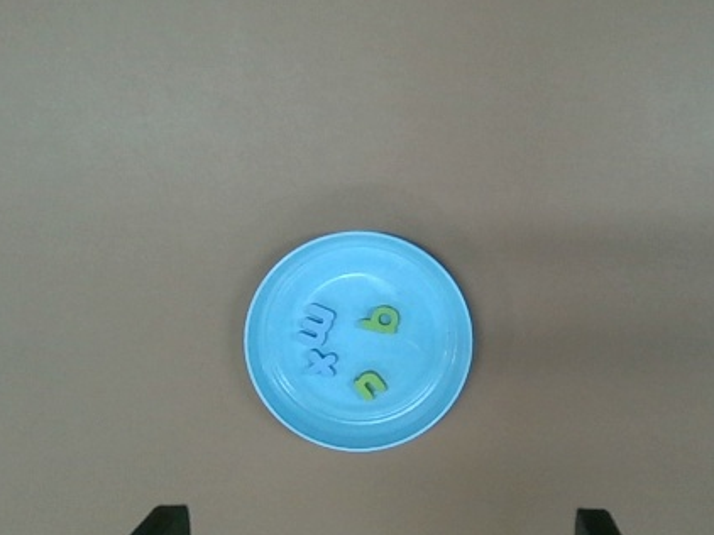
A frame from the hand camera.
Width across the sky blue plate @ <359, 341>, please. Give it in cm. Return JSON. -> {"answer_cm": 19.8}
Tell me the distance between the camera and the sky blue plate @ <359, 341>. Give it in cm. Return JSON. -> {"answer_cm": 59.7}
